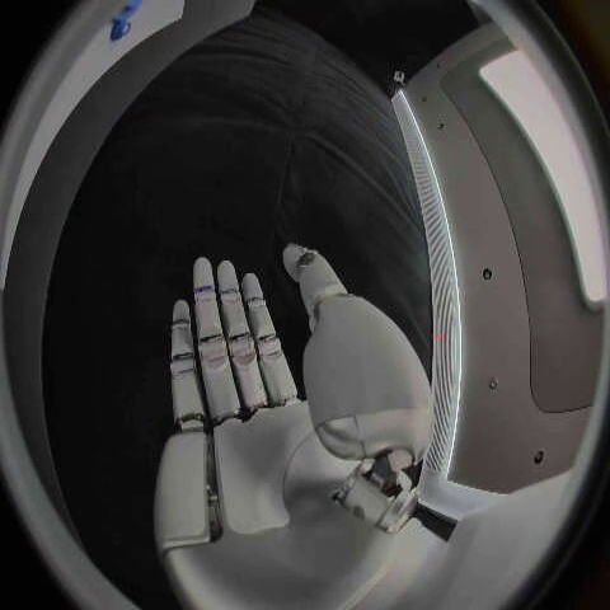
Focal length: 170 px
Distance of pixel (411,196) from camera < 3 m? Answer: yes
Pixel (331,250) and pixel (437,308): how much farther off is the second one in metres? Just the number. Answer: 0.51
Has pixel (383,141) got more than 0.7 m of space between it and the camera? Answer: yes
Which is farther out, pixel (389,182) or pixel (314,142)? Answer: pixel (389,182)
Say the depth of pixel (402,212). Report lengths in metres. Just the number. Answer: 1.22
